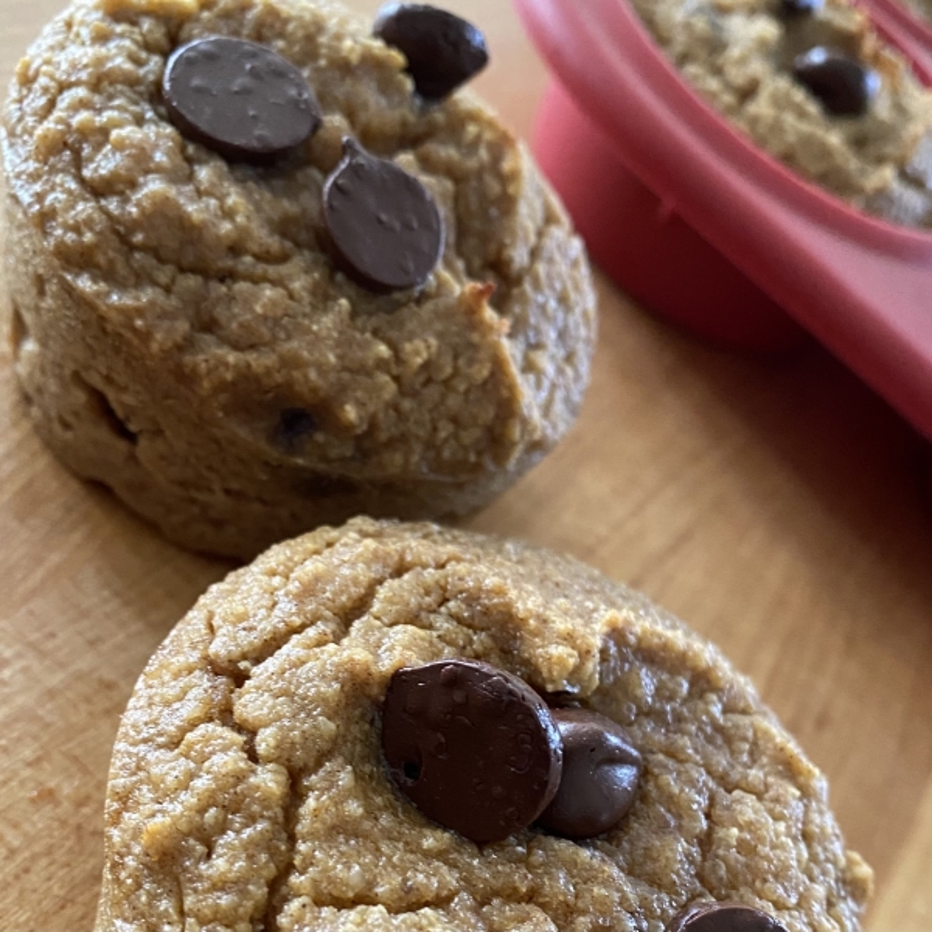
the chocolate chip @ (471, 747) camera distance:
0.097 meters
the point at (409, 502) distance to camera:
0.127 meters
Euclidean distance the point at (409, 502) to the chocolate chip @ (471, 747):
0.033 meters
viewer distance to the point at (418, 285):
0.118 meters
distance camera to the point at (84, 799):
0.114 meters
